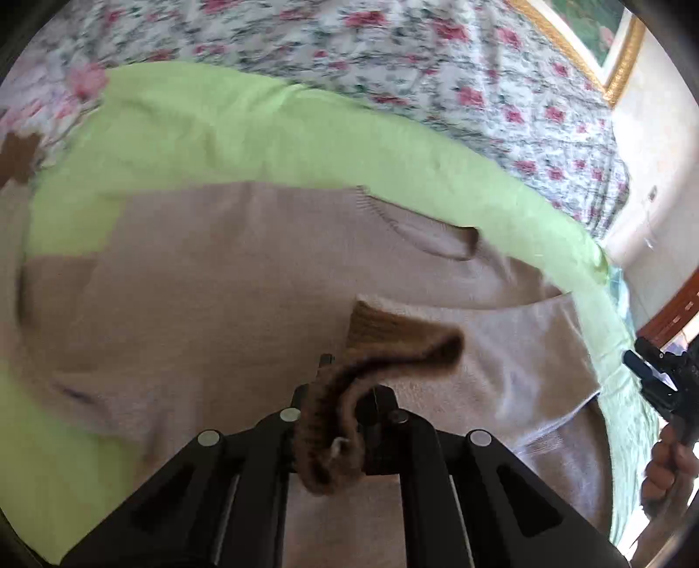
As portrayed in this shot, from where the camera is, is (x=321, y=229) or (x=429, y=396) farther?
(x=321, y=229)

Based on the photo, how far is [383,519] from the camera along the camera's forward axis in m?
0.123

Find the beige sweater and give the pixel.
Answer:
[209,279]

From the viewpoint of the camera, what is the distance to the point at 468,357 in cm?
22.0

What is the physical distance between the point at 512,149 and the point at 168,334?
0.528 m

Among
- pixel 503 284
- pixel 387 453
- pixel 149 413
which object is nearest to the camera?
pixel 387 453

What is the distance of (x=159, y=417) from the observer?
116 millimetres

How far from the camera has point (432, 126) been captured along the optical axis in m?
0.328

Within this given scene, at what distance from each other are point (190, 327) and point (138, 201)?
0.145 metres

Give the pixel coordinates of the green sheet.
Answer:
[227,130]

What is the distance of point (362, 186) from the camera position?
274mm

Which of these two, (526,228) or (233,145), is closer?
(233,145)

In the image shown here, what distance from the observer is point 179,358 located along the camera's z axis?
140mm

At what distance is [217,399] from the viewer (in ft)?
0.444

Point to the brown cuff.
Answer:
[393, 344]

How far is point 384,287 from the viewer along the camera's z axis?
9.04 inches

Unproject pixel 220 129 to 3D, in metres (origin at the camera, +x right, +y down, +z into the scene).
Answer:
(-0.142, -0.185, 0.242)

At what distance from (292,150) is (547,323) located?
15.15 inches

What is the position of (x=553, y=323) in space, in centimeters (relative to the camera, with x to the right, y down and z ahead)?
(27.7, 4.3, 27.8)

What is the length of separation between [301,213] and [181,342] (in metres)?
0.153
